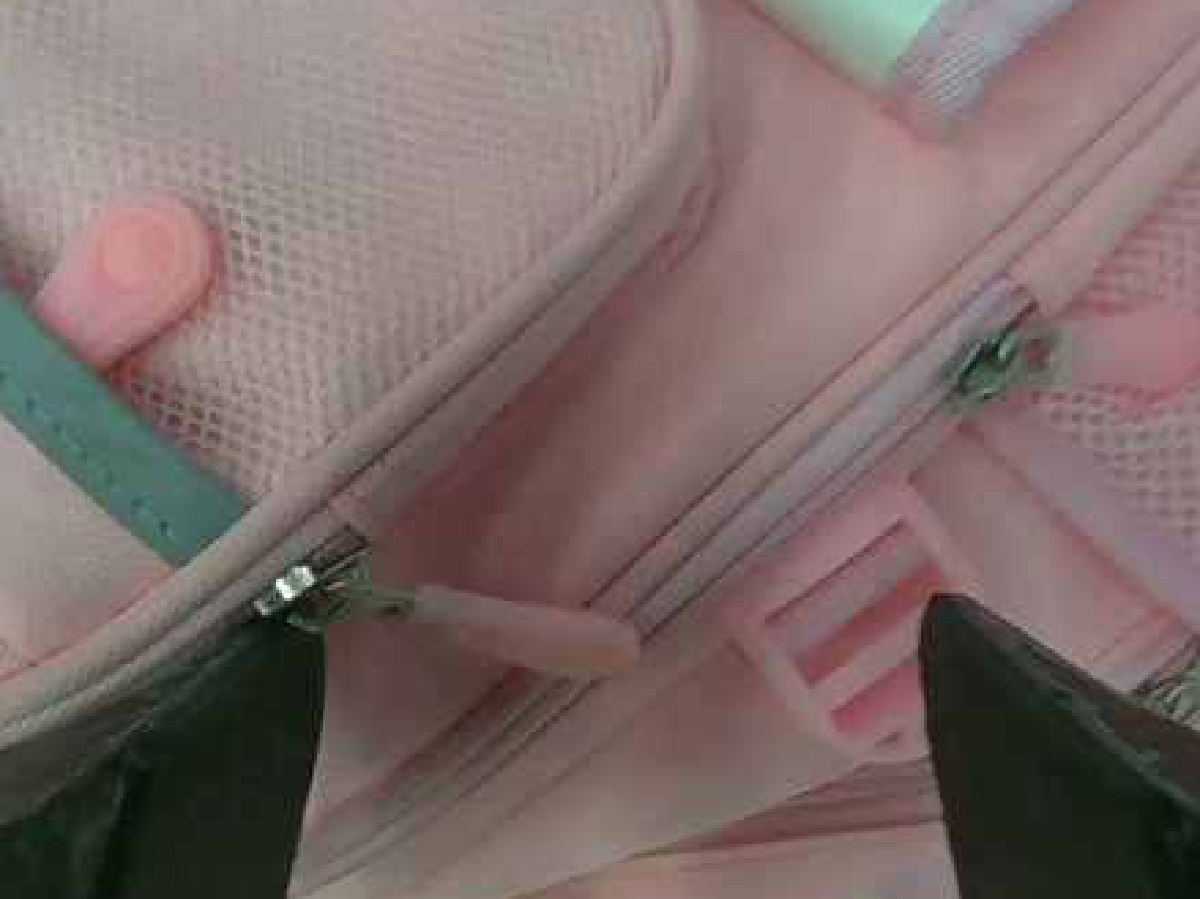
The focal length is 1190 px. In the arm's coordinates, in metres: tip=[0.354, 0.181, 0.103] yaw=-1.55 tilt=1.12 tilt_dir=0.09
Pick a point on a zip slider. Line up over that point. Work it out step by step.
Zip slider: at (580, 646)
Where the gripper would land: (633, 624)
Error right in the image: about -0.006 m
Error up in the image: about -0.004 m
Image right, in the arm's axes = (cos(yaw), sin(yaw)) = (cos(-1.55), sin(-1.55)) = (0.021, -1.000)
Image up, in the arm's axes = (-sin(yaw), cos(yaw)) = (1.000, 0.021)
Move = error right * image right + error up * image up = -0.006 * (0.021, -1.000) + (-0.004) * (1.000, 0.021) = (-0.004, 0.006) m
Goal = tip + move = (0.354, 0.181) + (-0.004, 0.006) = (0.350, 0.187) m
Length of the move = sqrt((-0.004)^2 + 0.006^2) = 0.007 m
Lined up before moving (within 0.02 m)? 0.007 < 0.02, so yes
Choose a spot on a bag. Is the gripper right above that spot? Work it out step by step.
Bag: at (200, 236)
Where the gripper would land: (633, 624)
Error right in the image: about -0.040 m
Error up in the image: about 0.037 m
Image right, in the arm's axes = (cos(yaw), sin(yaw)) = (cos(-1.55), sin(-1.55)) = (0.021, -1.000)
Image up, in the arm's axes = (-sin(yaw), cos(yaw)) = (1.000, 0.021)
Move = error right * image right + error up * image up = -0.040 * (0.021, -1.000) + 0.037 * (1.000, 0.021) = (0.036, 0.041) m
Goal = tip + move = (0.354, 0.181) + (0.036, 0.041) = (0.390, 0.222) m
Length of the move = sqrt(0.036^2 + 0.041^2) = 0.055 m
Lined up (within 0.02 m)? 0.055 >= 0.02, so no
